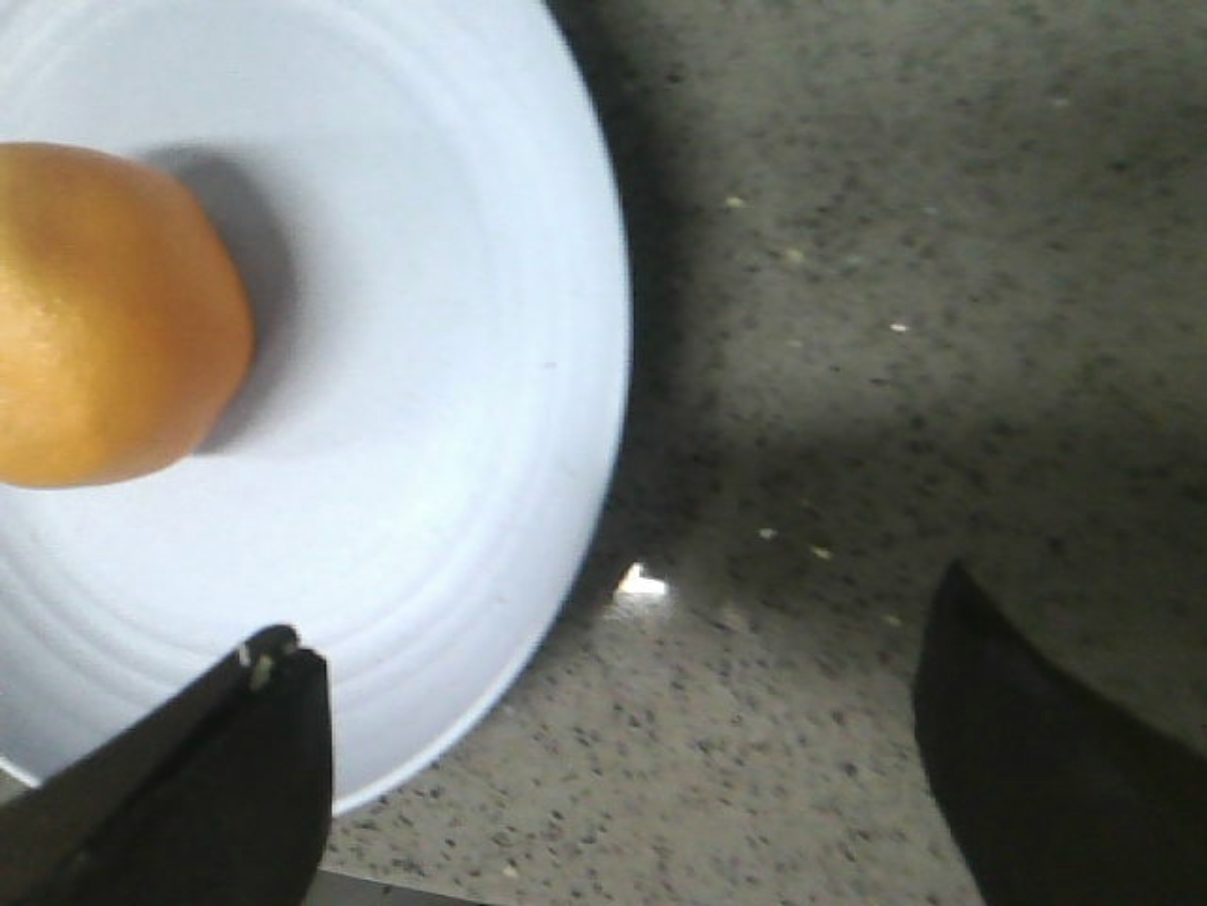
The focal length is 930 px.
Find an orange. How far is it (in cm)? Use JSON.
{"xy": [123, 301], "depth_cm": 18.1}
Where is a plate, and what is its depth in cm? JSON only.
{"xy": [396, 161], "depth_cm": 22.1}
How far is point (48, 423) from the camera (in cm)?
18.3
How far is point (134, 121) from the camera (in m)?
0.239
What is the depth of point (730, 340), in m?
0.200
